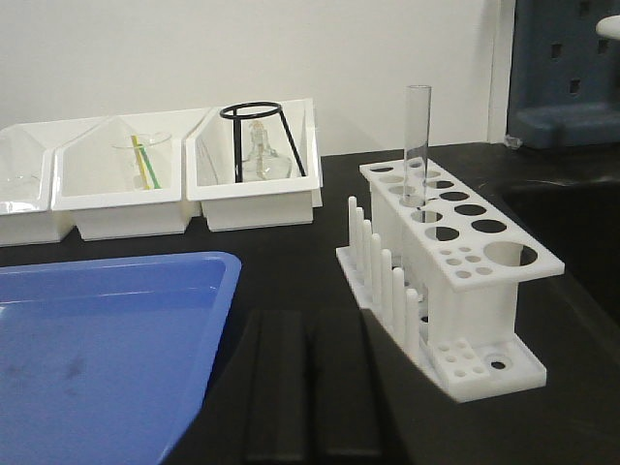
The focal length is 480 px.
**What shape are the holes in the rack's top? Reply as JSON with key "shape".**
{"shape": "round"}

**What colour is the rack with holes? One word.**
White

**farther from camera: the small white plastic rack @ [455, 282] than pixel [4, 349]?**
no

**depth of the blue plastic tray @ [97, 339]
I need it in cm. Number only.**
41.8

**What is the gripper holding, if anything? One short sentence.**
The gripper doesn't appear to be holding anything.

